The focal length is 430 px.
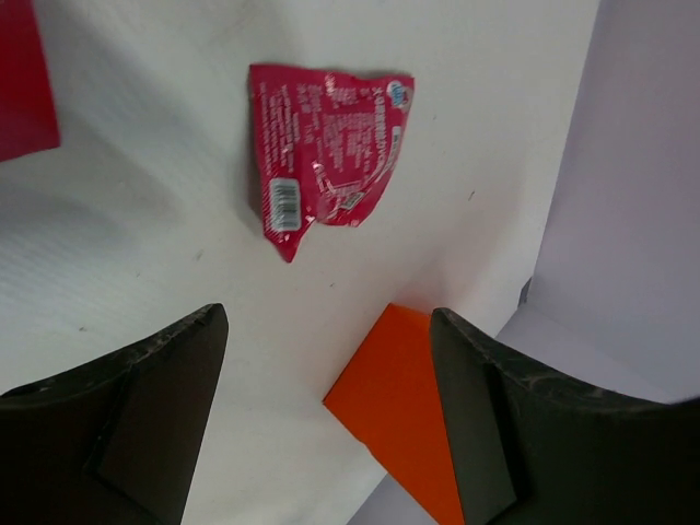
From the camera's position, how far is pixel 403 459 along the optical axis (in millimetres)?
339

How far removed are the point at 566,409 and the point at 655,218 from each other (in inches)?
21.80

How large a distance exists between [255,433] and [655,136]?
0.458 metres

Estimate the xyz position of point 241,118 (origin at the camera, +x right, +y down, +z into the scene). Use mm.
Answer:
(-39, -57, 164)

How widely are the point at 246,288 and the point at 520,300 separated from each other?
2.488 ft

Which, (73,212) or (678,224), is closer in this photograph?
(73,212)

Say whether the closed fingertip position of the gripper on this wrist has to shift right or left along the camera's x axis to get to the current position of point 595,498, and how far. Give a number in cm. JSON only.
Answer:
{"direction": "right", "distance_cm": 4.0}

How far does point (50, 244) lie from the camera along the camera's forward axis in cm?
13.9

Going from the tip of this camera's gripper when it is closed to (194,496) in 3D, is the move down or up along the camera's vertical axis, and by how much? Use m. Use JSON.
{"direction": "down", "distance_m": 0.149}

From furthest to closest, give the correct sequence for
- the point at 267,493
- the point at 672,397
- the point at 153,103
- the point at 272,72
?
the point at 672,397 → the point at 267,493 → the point at 272,72 → the point at 153,103

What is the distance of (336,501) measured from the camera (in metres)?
0.642

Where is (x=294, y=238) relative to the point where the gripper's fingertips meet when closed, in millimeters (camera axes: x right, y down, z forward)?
(-16, -29, 42)

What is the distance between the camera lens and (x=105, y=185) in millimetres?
141

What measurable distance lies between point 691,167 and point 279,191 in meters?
0.441

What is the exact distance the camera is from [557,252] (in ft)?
2.269

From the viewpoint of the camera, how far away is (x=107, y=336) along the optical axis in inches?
6.90

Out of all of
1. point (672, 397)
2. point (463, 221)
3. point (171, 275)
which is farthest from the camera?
point (672, 397)

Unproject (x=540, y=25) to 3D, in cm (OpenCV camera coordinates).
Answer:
(13.8, -16.7, 29.4)

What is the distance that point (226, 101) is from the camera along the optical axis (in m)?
0.156

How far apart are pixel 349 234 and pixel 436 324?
13.4 cm

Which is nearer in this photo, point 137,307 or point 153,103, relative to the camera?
point 153,103

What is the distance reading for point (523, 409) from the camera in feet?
0.238

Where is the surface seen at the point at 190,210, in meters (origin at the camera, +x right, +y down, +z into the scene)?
(-0.060, -0.022, 0.171)

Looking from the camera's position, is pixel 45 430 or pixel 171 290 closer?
pixel 45 430

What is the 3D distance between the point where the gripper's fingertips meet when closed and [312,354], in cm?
17.8

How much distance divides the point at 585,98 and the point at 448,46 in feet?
0.931

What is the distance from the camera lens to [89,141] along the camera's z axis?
0.130 metres
